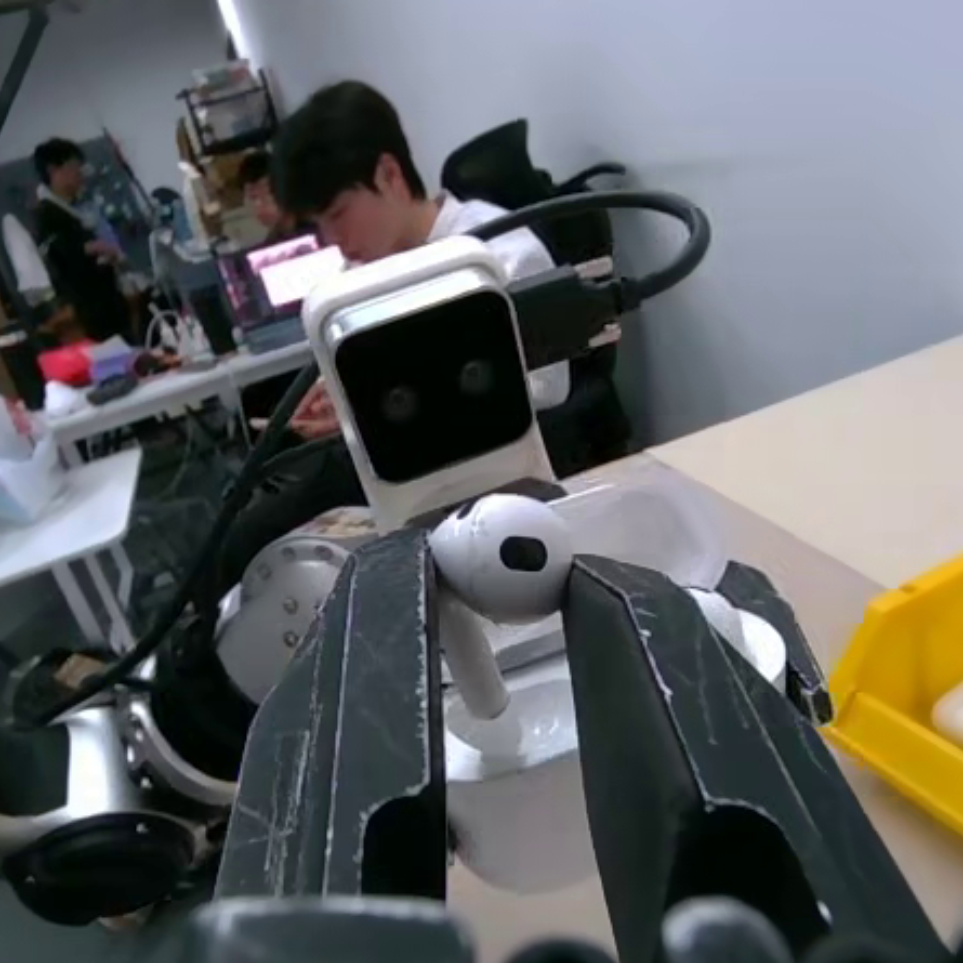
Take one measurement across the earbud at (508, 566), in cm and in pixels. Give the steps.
Real size ≈ 1.6 cm
Opposite edges: (485, 496), (526, 620)
Size in pixels = √((526 - 485)² + (620 - 496)²) = 131 px
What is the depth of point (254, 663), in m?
0.304
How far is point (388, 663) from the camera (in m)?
0.069
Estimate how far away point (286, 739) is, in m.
0.064
